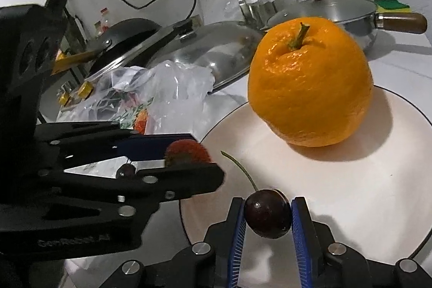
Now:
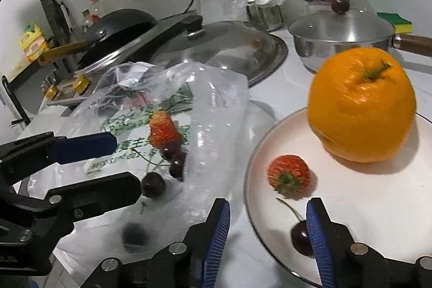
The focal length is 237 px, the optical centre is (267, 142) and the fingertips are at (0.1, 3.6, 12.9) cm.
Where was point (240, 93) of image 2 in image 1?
[198, 85]
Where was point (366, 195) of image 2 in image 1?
[322, 186]
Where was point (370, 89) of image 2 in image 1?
[292, 58]
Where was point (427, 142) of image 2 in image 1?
[401, 124]
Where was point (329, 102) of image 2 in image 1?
[255, 79]
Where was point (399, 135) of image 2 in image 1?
[342, 110]
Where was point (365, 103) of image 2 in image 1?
[285, 73]
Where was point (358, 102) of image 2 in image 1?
[279, 74]
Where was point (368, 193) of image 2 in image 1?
[323, 183]
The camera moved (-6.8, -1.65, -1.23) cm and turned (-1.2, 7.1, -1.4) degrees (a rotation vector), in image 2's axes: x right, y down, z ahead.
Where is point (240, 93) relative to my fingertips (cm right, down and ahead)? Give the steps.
Match in image 1: (198, 85)
Lens distortion: small
Without the rotation = (198, 85) rotated by (1.2, -7.1, 1.4) degrees = (166, 75)
Disparity in x = 166 - 240 = -74 px
Pixels from centre = 166 - 267 = -101 px
Depth = (focal length · move right - pixels from centre · move ahead) / disparity = (237 · (-6.8) - (-101) · (-1.23)) / (-74) = (-1611.6 - 124.23) / (-74) = -1735.83 / (-74) = 23.5 cm
Right of the camera = (x - centre x) · depth / focal length = (240 - 267) · 23.5 / 237 = -2.7 cm
Down from the camera = (y - centre y) · depth / focal length = (93 - 142) · 23.5 / 237 = -4.9 cm
From the fingertips = (right, down, depth) - fingertips = (-2.7, -4.9, 23.5) - (0.1, 3.6, 12.9) = (-2.8, -8.5, 10.6) cm
Would the fingertips close on that exact spot? no
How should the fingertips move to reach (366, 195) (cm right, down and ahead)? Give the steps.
Match in image 1: (322, 186)
Lens distortion: too large to triangulate
Depth by eye ≈ 18.0 cm
Right of the camera ≈ 8.2 cm
Down from the camera ≈ 4.4 cm
From the fingertips = (right, down, depth) - fingertips = (8.2, 4.4, 18.0) - (0.1, 3.6, 12.9) = (8.1, 0.8, 5.1) cm
Would the fingertips close on that exact spot? no
